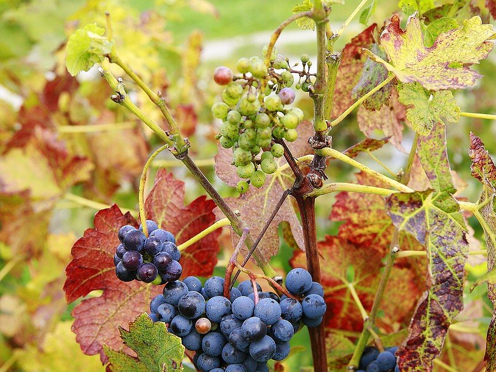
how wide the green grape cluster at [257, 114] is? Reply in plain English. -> A gripper closing on the green grape cluster at [257, 114] needs an opening of about 4.7 centimetres.
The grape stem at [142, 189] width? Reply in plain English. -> The width across the grape stem at [142, 189] works out to 0.3 centimetres.
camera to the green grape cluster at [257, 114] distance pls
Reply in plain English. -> The z-distance from the camera to the green grape cluster at [257, 114] is 43.6 centimetres.
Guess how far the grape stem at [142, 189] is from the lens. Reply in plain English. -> In this image, the depth of the grape stem at [142, 189] is roughly 49.7 centimetres.
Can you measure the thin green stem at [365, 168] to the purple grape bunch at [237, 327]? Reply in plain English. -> A straight line from the thin green stem at [365, 168] to the purple grape bunch at [237, 327] would be 11.4 centimetres long.
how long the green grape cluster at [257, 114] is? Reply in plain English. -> The actual length of the green grape cluster at [257, 114] is close to 7.3 centimetres.
